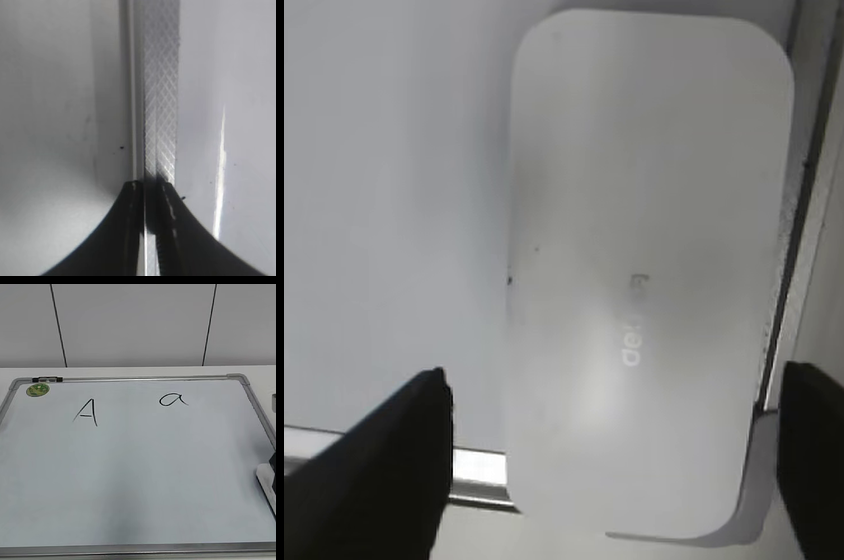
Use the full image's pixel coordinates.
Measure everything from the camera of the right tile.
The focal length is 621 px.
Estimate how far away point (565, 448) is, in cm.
17.0
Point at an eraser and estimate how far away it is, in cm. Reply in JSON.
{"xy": [647, 262], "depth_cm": 15.5}
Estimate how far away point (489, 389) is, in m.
0.199
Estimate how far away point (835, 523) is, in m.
0.096
